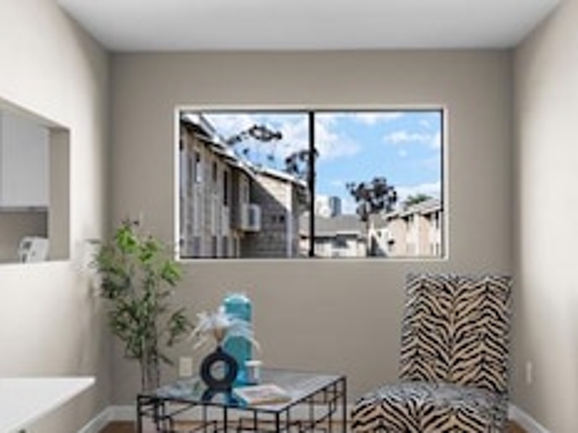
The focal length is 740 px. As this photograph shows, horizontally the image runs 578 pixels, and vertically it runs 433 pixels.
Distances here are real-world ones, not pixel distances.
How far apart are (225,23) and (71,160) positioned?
47.2 inches

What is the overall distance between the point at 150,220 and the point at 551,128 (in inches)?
103

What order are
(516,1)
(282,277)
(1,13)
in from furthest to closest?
(282,277), (516,1), (1,13)

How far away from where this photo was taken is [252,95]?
5067mm

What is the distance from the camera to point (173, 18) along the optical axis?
4.35 metres

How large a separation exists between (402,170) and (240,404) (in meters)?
2.51

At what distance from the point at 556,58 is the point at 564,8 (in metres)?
0.26

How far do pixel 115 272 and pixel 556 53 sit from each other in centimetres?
295

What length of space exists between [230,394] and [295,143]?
2.27 meters

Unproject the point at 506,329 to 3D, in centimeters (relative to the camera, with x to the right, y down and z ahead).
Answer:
(116, 61, 389)

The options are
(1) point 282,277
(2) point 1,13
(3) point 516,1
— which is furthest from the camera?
(1) point 282,277

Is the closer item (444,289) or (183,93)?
(444,289)

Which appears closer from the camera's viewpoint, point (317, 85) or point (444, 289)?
point (444, 289)

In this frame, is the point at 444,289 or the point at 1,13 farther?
the point at 444,289

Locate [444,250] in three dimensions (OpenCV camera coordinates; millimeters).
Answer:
(1074, 238, 5054)

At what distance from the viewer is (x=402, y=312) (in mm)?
4986

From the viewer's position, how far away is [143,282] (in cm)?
487

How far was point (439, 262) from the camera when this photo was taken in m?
5.03

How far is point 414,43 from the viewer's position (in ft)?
16.0

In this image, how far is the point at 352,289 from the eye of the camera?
5.02m

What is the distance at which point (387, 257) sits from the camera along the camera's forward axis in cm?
511

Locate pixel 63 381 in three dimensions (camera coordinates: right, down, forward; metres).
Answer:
(-0.76, 0.57, 2.54)

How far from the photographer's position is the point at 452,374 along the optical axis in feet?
12.7
